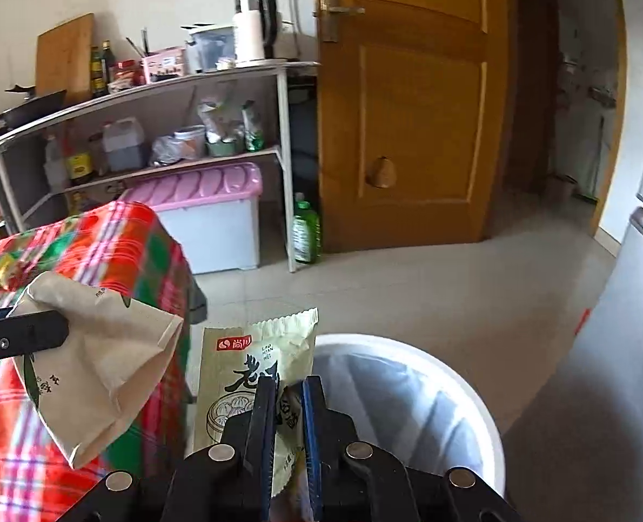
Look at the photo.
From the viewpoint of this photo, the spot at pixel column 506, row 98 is 1094 mm away.
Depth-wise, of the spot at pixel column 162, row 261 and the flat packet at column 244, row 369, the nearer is the flat packet at column 244, row 369.
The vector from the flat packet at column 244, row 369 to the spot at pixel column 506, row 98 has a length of 1447 mm.
